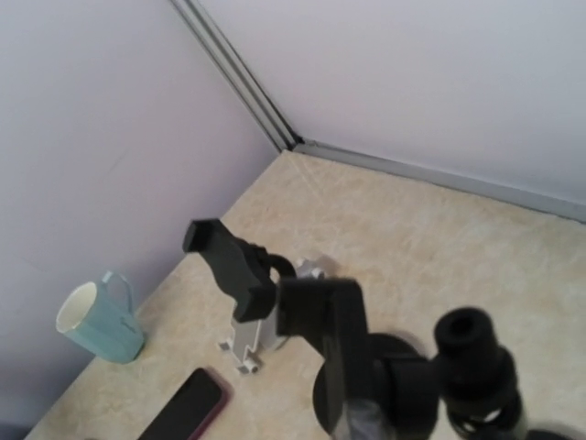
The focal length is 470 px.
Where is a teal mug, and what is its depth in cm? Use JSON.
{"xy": [96, 321], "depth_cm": 58.4}
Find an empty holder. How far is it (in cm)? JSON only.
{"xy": [320, 316], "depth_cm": 13.9}
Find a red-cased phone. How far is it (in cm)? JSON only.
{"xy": [188, 407], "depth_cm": 51.6}
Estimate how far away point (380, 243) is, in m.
0.546
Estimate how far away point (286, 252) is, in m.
0.627
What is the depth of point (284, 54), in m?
0.641
